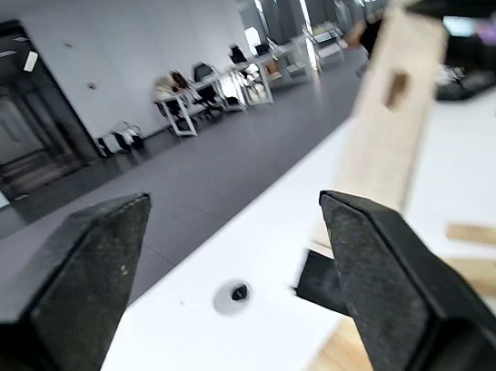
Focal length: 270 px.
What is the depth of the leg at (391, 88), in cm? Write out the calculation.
True size ≈ 4.0 cm
Edge pixels: (363, 80), (434, 100)
Apparent size = √((434 - 363)² + (100 - 80)²) = 74 px
Distance from the camera = focal length · true size / apparent size = 270 · 4.0 / 74 = 14.6 cm
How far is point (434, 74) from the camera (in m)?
0.151
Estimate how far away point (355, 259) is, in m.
0.073
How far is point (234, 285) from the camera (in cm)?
39.2
